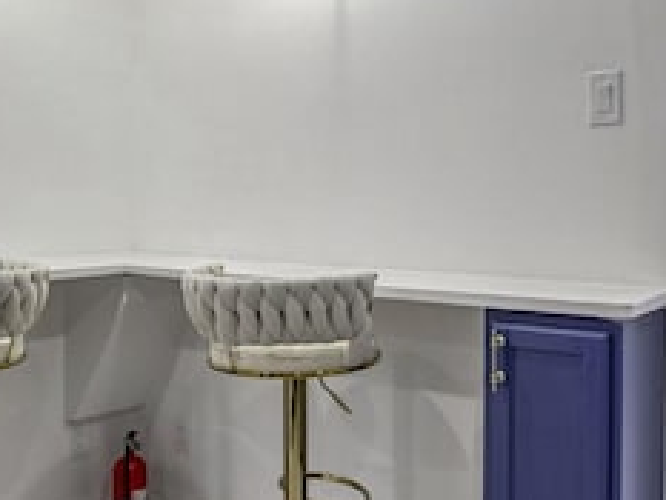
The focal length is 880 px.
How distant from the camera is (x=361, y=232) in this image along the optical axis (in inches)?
105

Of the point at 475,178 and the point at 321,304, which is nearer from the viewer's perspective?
the point at 321,304

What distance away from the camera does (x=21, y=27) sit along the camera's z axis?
9.24ft

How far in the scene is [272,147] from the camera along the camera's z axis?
2.83 meters

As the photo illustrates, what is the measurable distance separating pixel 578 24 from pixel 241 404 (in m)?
1.60

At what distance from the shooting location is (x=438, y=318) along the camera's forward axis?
8.08 feet

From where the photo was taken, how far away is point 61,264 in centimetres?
261

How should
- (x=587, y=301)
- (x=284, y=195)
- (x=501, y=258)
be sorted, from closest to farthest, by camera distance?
(x=587, y=301) < (x=501, y=258) < (x=284, y=195)

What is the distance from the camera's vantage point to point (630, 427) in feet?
6.16

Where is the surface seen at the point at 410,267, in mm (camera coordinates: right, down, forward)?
(223, 46, 2547)

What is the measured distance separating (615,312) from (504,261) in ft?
1.99

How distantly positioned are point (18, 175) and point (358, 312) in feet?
4.67

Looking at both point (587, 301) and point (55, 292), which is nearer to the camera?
point (587, 301)

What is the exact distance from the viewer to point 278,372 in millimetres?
1950

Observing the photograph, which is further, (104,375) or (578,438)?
(104,375)

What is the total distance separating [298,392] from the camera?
2.17m

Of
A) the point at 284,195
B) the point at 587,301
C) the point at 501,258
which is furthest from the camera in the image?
the point at 284,195

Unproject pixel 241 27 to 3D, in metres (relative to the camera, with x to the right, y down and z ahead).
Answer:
(-0.31, -0.75, 2.90)

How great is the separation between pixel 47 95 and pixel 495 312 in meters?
1.74

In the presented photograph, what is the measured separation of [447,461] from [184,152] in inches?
54.4

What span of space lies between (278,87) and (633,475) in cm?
158

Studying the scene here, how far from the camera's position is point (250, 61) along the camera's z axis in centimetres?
288

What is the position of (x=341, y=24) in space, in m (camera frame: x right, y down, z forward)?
(0.03, -0.70, 2.66)
